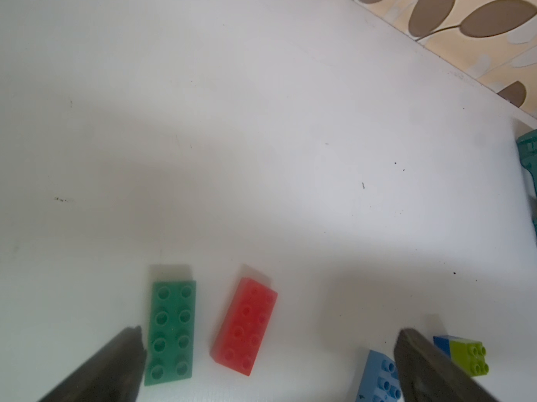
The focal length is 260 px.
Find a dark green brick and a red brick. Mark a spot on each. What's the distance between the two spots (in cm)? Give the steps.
Dark green brick: at (171, 331), depth ≈ 18.9 cm
Red brick: at (245, 326), depth ≈ 21.0 cm
Difference across the image ≈ 5.3 cm
Depth difference = 21.0 − 18.9 = 2.1 cm
Distance = √(difference across the image² + depth difference²) = √(5.3² + 2.1²) = 5.7 cm
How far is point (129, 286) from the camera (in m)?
0.201
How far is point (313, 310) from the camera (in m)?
0.261
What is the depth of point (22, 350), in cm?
16.8
